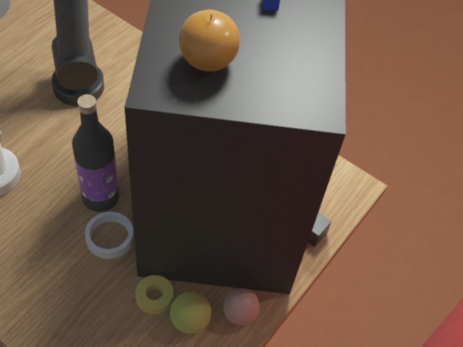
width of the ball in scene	0.06 m
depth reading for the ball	1.24 m
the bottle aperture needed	0.07 m
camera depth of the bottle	1.25 m
